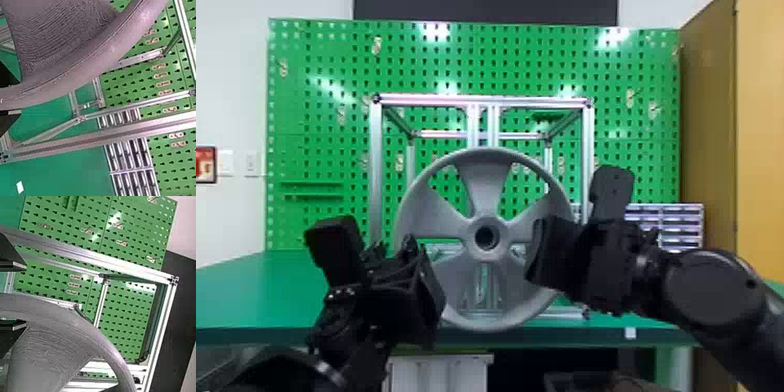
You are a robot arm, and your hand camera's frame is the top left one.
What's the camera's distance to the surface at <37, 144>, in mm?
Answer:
263 millimetres
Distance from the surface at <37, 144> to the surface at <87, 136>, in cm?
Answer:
8.0 centimetres
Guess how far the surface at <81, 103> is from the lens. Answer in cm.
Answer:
76.0 centimetres
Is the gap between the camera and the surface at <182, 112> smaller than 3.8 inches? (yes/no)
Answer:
no
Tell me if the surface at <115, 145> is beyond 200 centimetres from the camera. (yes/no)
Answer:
no
